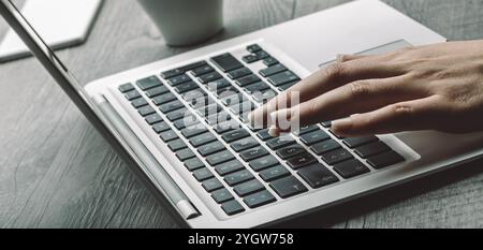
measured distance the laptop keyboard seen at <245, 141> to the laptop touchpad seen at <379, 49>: 15.5 cm
